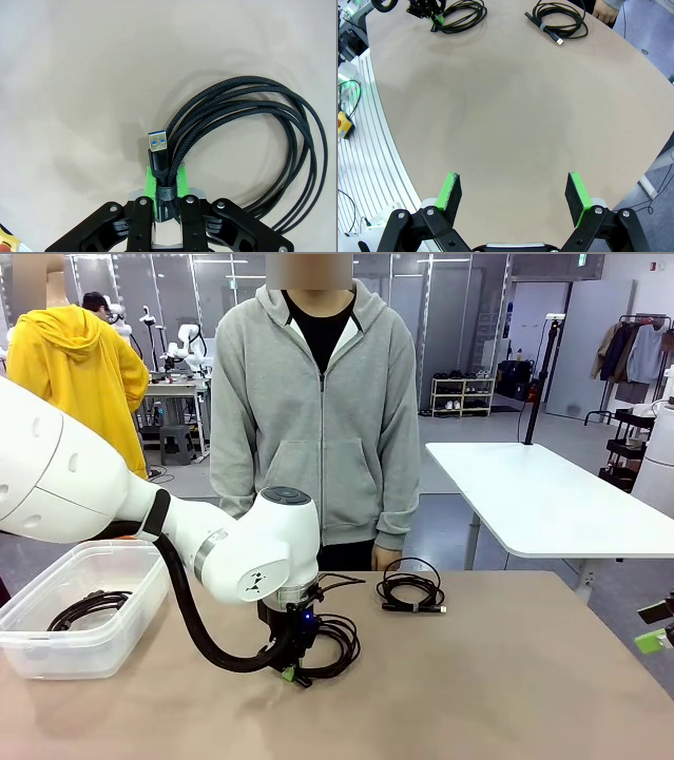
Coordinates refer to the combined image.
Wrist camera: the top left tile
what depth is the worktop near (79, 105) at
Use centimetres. The camera is 13.4 cm from the worktop near (79, 105).
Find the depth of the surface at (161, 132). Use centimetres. About 12.6 cm.
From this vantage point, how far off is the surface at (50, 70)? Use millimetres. That's 124 mm.
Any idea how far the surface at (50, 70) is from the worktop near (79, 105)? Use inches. About 1.5 in, straight-line.
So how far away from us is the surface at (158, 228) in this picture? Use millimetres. I'd estimate 177 mm.
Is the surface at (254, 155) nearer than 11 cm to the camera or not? No.
